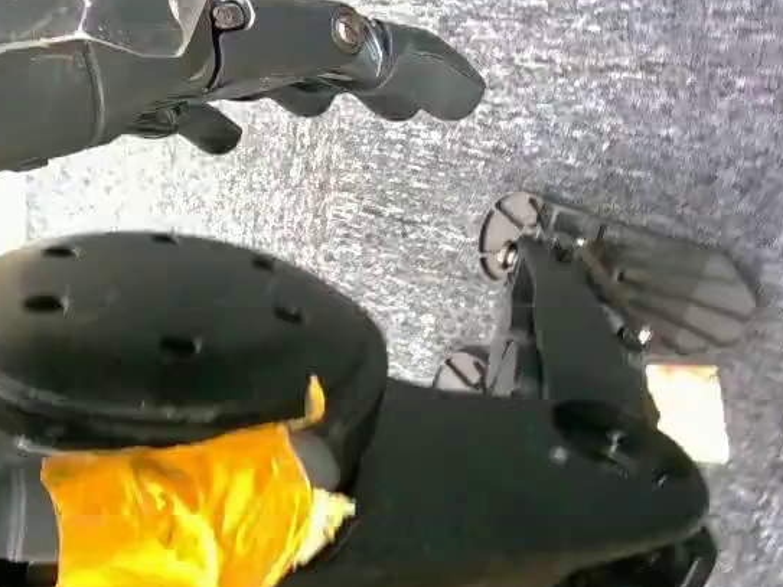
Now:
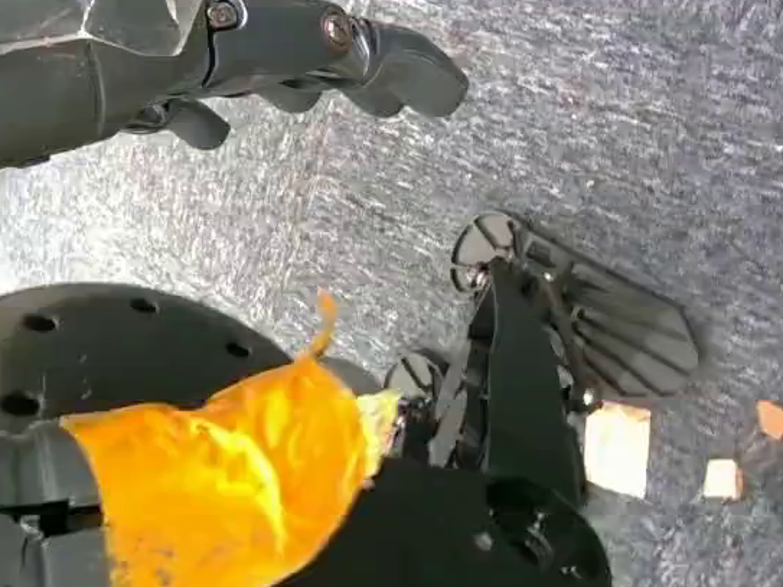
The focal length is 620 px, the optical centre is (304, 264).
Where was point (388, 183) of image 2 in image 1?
[403, 187]
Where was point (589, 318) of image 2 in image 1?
[630, 279]
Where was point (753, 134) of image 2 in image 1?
[762, 63]
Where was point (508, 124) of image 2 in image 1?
[512, 105]
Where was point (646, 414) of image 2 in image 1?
[712, 371]
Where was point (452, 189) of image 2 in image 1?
[467, 180]
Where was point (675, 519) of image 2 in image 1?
[767, 480]
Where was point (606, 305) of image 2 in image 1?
[645, 262]
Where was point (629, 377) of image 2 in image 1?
[685, 333]
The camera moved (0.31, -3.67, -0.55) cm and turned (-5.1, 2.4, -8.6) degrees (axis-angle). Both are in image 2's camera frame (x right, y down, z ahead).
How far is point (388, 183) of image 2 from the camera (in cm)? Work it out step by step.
Match in image 1: (403, 187)
Lens distortion: small
Corrected for the turn = (403, 187) rotated by (5.1, -2.4, 8.6) degrees = (392, 145)
Parallax in y = 145 − 183 = -38 px
Pixels from centre = 145 − 264 = -119 px
Depth = (focal length × move down − pixels from centre × move ahead) / parallax = (620 × (-3.67) − (-119) × (-0.55)) / (-38) = (-2275.4 − 65.45) / (-38) = -2340.85 / (-38) = 61.6 cm
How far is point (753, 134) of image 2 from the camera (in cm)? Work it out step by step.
Match in image 1: (762, 63)
Lens distortion: too large to triangulate
Estimated depth ≈ 41.0 cm
